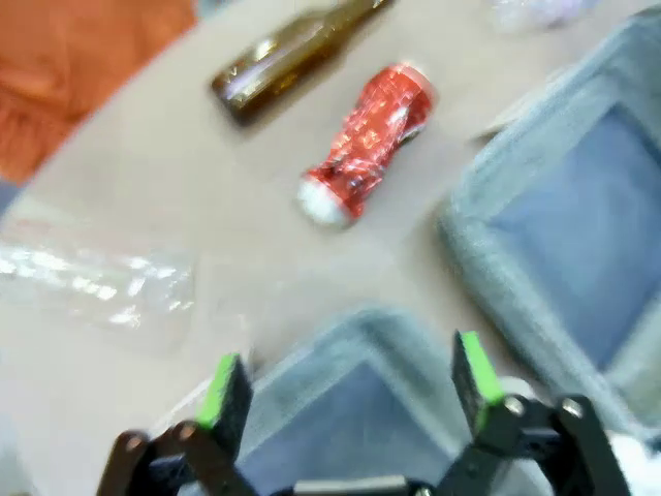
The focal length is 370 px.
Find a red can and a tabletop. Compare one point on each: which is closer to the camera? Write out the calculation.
Red can: at (367, 141), depth ≈ 26.1 cm
Tabletop: at (186, 206), depth ≈ 30.6 cm
Compare the depths: 26.1 < 30.6
Closer: red can
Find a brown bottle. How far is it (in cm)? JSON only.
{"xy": [295, 47], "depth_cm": 28.5}
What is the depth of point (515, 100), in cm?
30.2
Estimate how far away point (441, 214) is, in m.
0.289
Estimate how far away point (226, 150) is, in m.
0.313
